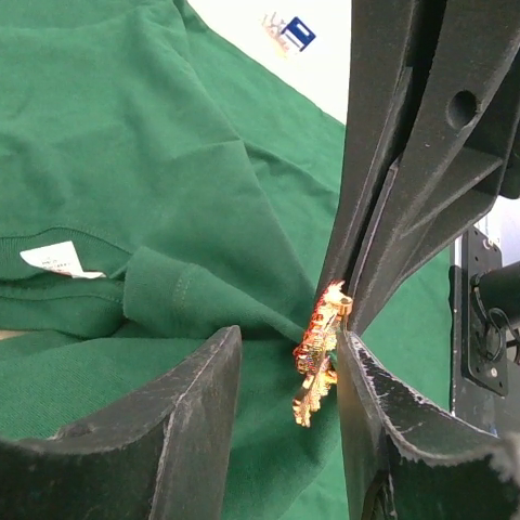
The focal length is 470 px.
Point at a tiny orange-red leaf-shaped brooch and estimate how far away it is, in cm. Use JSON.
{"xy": [313, 352], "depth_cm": 14.1}
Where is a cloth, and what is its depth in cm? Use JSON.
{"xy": [57, 121], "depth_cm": 27.8}
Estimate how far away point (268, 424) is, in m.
0.17
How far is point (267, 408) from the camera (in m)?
0.17
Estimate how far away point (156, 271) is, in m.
0.18
